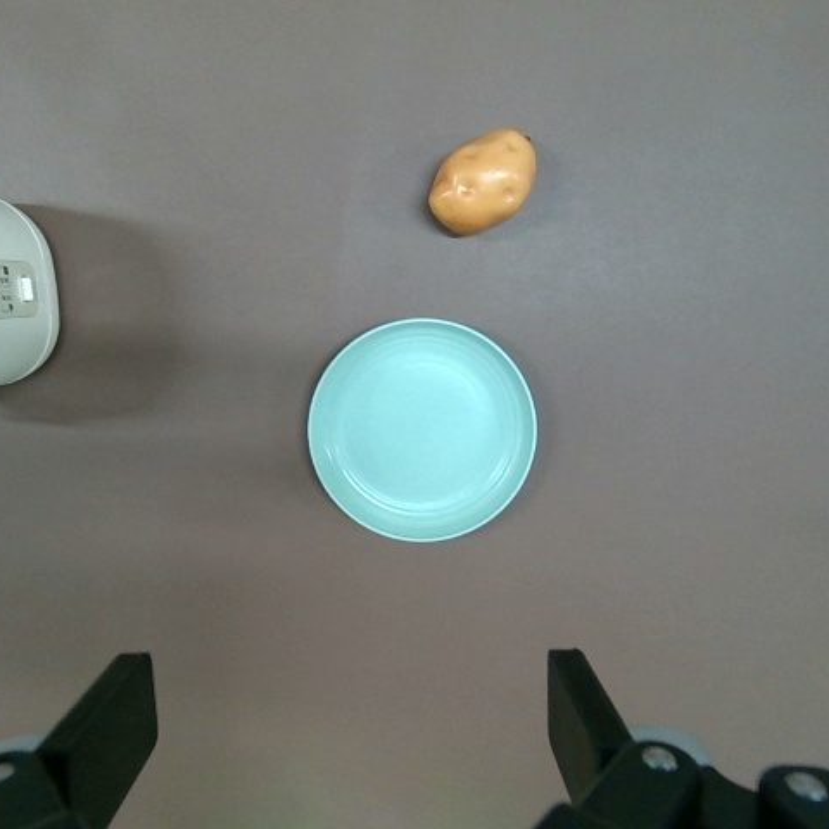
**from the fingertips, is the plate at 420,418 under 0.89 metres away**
Yes

